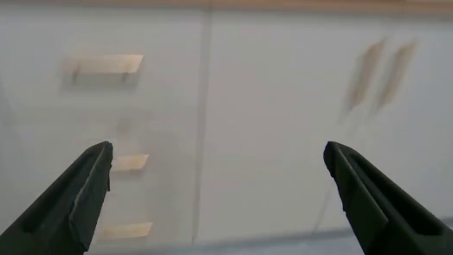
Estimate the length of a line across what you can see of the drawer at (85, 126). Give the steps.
Real size ≈ 39.5 cm
Opposite edges: (9, 123), (195, 132)
Size in pixels = √((195 − 9)² + (132 − 123)²) = 186 px
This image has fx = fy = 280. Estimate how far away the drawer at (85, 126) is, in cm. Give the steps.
Depth = focal length × real size ÷ size in pixels = 280 × 39.5 ÷ 186 = 59.5 cm
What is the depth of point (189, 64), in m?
0.585
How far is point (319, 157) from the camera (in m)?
0.791
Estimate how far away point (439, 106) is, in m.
0.798
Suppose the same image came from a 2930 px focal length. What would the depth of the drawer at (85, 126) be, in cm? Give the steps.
Depth = focal length × real size ÷ size in pixels = 2930 × 39.5 ÷ 186 = 622.2 cm
